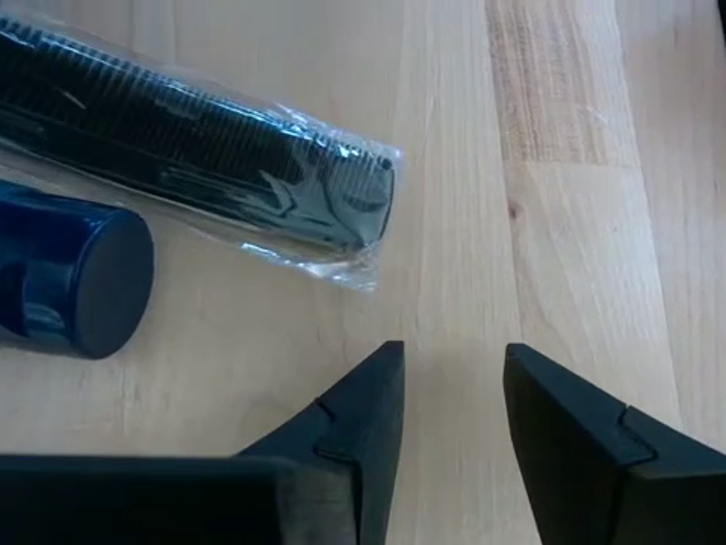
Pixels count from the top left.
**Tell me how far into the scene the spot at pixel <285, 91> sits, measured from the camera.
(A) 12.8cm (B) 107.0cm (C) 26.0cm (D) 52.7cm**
(A)

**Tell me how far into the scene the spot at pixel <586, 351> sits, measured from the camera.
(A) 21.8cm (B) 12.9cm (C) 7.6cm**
(B)

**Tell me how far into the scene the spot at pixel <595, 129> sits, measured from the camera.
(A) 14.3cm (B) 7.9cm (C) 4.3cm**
(A)

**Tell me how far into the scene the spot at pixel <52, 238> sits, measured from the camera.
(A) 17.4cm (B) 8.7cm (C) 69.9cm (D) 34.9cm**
(B)

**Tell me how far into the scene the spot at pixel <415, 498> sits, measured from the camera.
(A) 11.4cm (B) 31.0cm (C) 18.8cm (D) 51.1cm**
(A)

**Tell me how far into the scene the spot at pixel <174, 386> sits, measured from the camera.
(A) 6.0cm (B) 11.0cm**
(B)

